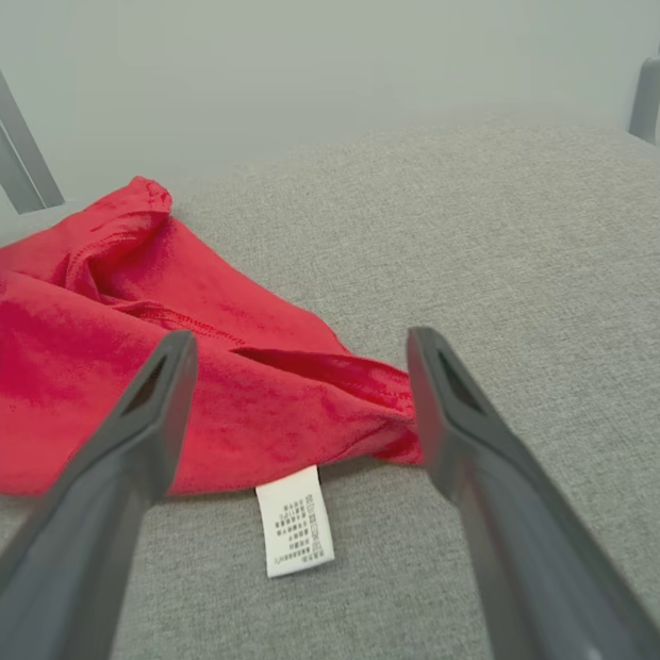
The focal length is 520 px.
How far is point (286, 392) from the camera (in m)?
0.20
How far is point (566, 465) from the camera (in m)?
0.19
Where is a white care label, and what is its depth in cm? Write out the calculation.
Pixel: (297, 540)
Endpoints: (282, 478), (303, 570)
Apparent span = √((303 - 282)² + (570 - 478)²) = 94 px
Physical span ≈ 3.2 cm
Distance from the camera = focal length · physical span / apparent span = 520 · 3.2 / 94 = 17.7 cm
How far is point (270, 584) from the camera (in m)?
0.18
